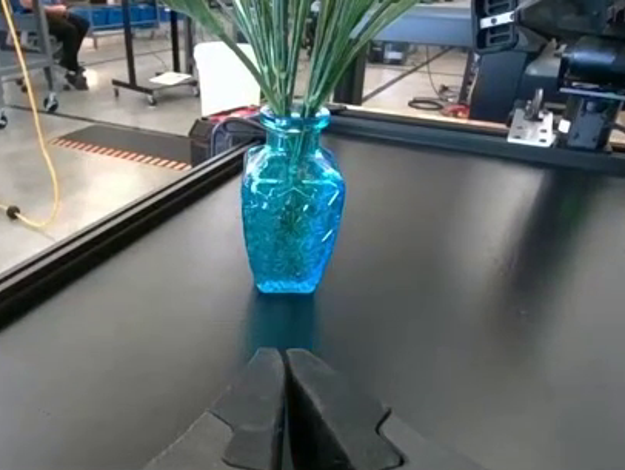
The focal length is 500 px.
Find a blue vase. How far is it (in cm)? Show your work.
Position in the image: (291, 177)
Edge pixels: (293, 114), (293, 292)
Apparent size = 292 - 114 = 178 px
Actual size ~ 12.4 cm
Depth = focal length * actual size / apparent size = 500 * 12.4 / 178 = 34.8 cm
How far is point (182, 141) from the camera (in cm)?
341.4
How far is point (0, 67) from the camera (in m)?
3.81
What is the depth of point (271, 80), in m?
0.31
